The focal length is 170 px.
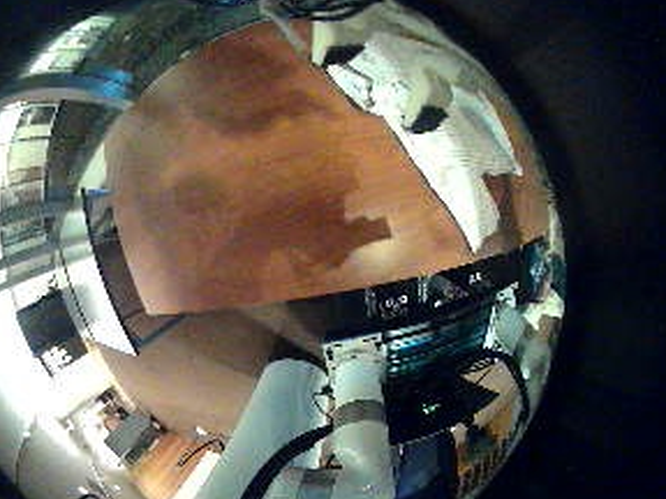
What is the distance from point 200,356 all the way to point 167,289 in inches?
59.81

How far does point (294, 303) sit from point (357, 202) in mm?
917

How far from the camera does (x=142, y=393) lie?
1.269 meters

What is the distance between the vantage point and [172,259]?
25.0cm

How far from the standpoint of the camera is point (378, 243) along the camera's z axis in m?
0.273

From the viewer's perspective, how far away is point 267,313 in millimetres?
1044

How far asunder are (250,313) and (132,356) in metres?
2.714

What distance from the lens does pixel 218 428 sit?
1.376 metres

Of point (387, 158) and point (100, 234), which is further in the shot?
point (100, 234)

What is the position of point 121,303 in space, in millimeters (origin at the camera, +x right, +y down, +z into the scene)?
(-2360, 578, 898)

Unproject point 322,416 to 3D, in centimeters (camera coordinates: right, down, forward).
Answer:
(4.4, 91.3, 72.6)

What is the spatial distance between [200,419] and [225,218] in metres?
3.414

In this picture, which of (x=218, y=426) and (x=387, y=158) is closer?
(x=387, y=158)

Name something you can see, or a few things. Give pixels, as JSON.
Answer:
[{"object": "clothing", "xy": [477, 130]}]

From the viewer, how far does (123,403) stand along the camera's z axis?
130.3cm

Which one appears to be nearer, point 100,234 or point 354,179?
point 354,179

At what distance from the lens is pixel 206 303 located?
0.270m

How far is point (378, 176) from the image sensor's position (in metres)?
0.258
